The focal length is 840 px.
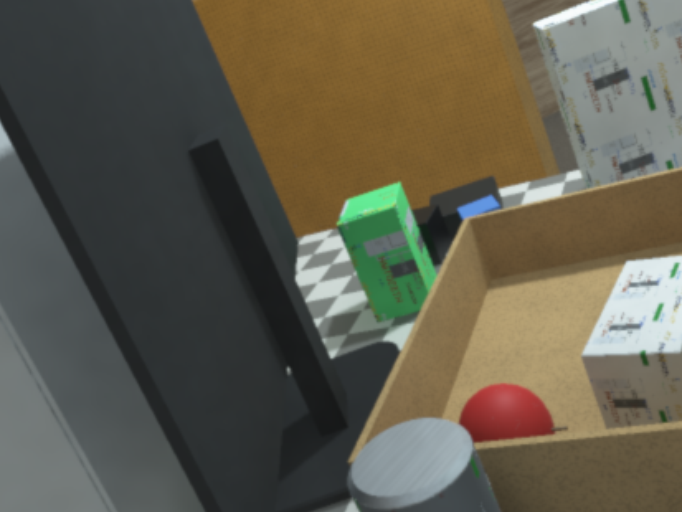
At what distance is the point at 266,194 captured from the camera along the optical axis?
0.907m

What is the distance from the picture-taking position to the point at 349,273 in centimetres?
107.2

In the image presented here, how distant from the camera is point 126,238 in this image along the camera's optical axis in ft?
1.467

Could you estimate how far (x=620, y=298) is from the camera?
613 millimetres

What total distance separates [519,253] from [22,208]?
0.494 meters

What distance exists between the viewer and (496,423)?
55.4 cm

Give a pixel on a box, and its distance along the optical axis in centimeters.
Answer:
(387, 251), 87.3 centimeters

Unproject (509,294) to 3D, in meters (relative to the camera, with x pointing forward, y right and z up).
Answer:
(0.842, 0.167, -0.038)

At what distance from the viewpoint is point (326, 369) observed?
0.721 meters

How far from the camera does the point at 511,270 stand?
0.875m

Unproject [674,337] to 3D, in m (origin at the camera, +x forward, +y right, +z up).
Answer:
(0.543, 0.212, -0.052)

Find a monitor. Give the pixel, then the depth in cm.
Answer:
(170,228), 53.0 cm

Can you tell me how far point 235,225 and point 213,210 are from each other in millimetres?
20

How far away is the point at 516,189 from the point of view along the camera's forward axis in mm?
1113
